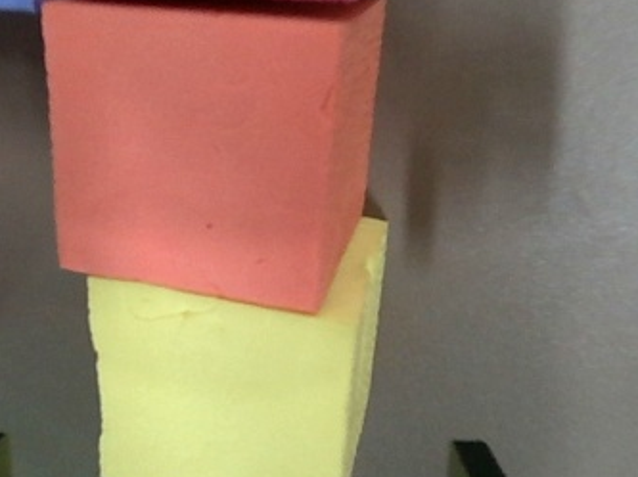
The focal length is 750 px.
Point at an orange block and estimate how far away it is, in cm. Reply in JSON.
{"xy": [209, 123], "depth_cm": 14.5}
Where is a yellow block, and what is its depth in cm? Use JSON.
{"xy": [230, 401], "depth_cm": 17.0}
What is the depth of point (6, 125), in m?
0.226
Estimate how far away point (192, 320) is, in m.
0.164
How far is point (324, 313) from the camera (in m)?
0.159
